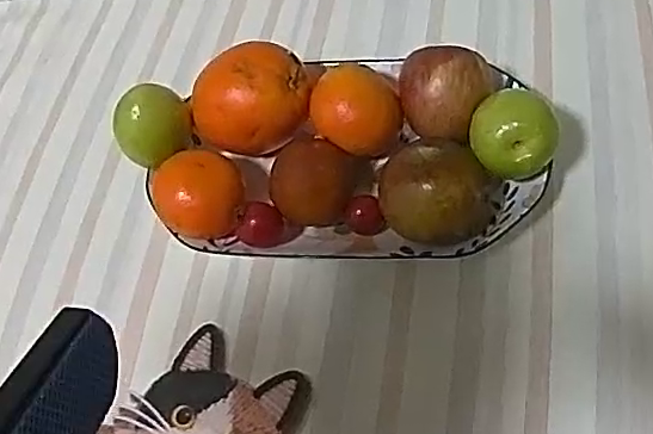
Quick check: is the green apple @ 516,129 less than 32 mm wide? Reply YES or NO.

NO

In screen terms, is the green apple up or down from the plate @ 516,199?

up

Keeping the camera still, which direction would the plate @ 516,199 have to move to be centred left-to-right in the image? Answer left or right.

left

